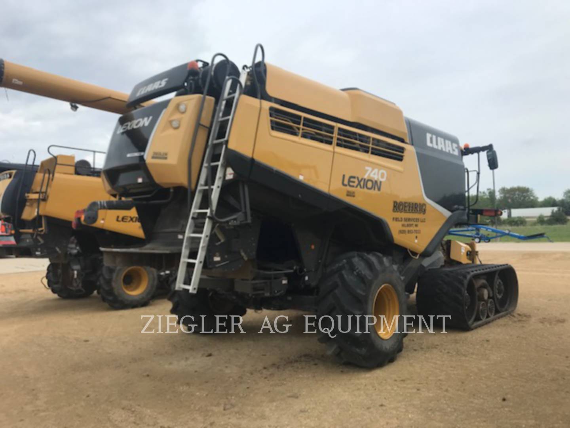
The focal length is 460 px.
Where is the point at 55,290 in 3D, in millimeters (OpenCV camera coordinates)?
(-5110, 1698, 10336)

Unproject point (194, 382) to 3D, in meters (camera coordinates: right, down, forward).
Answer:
(-0.89, 1.65, 4.54)

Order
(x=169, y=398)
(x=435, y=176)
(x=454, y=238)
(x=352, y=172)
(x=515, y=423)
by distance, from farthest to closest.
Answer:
(x=454, y=238) → (x=435, y=176) → (x=352, y=172) → (x=169, y=398) → (x=515, y=423)

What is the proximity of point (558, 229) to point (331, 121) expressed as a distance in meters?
34.5

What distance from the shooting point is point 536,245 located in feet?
78.6

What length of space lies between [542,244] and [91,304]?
2322 centimetres

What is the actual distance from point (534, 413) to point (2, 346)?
20.3 feet

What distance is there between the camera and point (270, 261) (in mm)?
5344

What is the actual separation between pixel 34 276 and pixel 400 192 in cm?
1392

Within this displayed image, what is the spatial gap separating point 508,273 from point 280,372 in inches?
194

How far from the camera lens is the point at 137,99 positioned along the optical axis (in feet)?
16.7

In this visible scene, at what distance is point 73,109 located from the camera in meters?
7.98

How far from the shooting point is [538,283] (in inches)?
430

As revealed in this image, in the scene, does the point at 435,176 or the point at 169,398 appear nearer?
the point at 169,398

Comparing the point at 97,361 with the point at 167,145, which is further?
the point at 97,361

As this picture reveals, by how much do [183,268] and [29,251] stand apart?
6129mm

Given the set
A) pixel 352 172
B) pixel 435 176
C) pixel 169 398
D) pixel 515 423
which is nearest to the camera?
pixel 515 423

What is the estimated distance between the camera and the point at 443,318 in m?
6.38

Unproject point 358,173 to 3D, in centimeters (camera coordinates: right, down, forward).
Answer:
(79, -43, 494)

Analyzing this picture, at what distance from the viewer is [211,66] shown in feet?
14.2

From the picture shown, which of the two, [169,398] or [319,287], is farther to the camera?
[319,287]

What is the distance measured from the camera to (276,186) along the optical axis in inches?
166

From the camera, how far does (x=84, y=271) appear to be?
9430 mm
